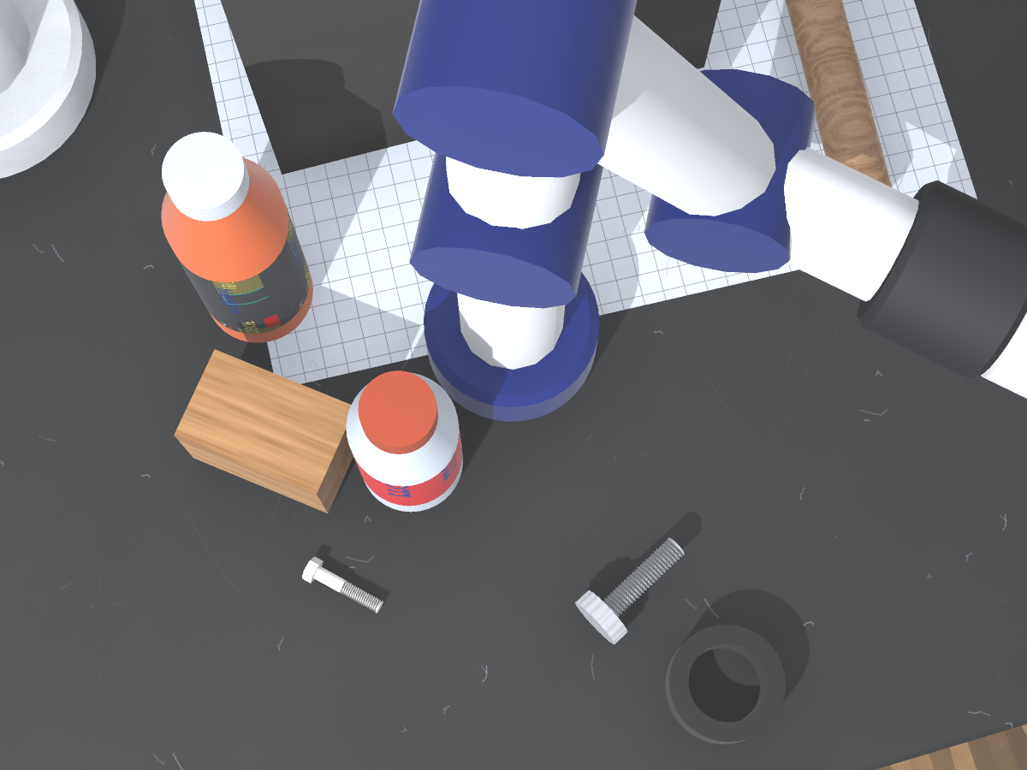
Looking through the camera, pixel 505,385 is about 74.4 cm away.
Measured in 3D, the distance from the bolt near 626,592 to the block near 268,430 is 16.4 cm.
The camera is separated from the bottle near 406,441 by 67.2 cm.
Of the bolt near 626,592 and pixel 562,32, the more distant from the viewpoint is the bolt near 626,592.
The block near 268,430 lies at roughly 72.7 cm from the camera.
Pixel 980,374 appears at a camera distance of 68.3 cm.
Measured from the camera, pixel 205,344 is 78.4 cm away.
